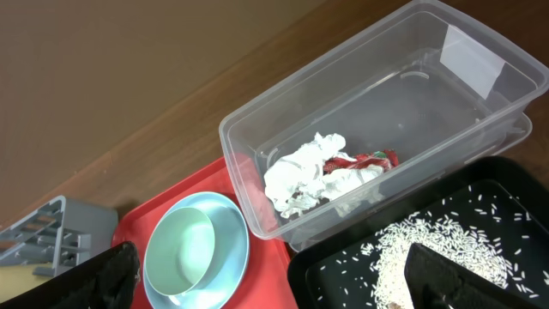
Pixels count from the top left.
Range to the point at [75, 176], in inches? Approx. 25.8 inches
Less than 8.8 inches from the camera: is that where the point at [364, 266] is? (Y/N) N
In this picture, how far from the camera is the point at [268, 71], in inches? Approx. 21.6 inches
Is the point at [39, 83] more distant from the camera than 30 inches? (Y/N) N
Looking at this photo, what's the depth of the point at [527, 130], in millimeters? Approx. 316 millimeters
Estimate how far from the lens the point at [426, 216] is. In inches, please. Approx. 12.7 inches
